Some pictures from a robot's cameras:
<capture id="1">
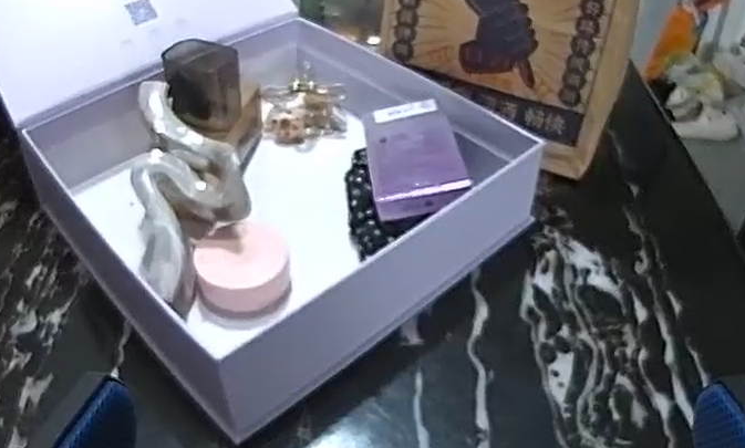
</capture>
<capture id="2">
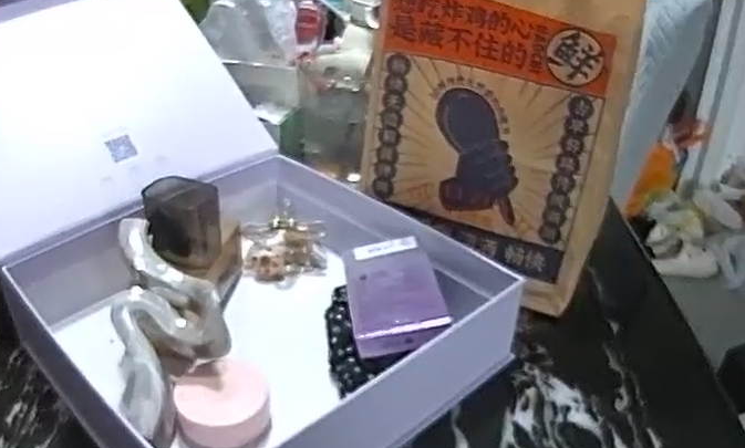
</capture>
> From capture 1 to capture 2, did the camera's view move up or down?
Up
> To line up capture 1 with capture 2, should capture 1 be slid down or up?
Down
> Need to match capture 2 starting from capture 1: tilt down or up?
Up
